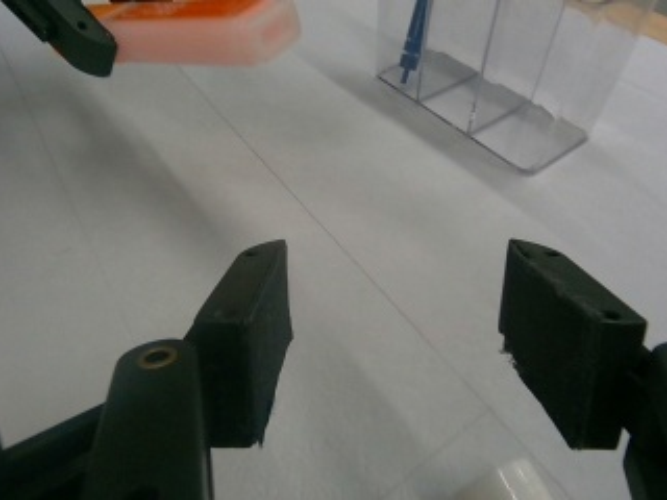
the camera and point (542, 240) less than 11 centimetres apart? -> No
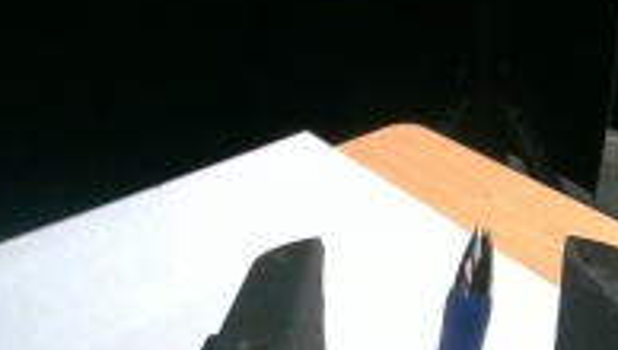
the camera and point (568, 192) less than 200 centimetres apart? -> Yes
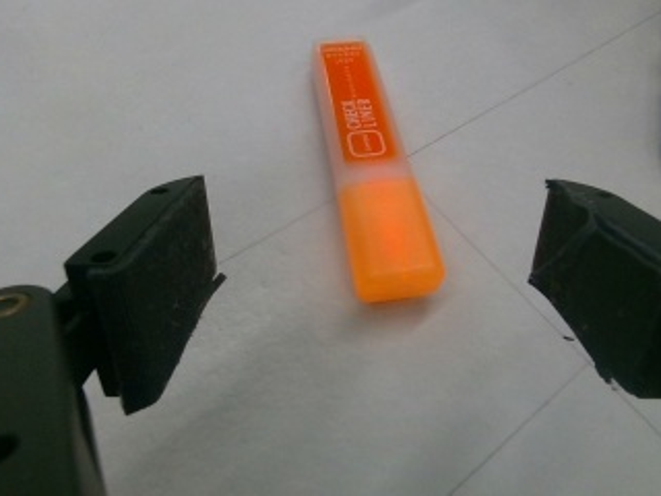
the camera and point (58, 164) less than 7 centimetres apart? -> No
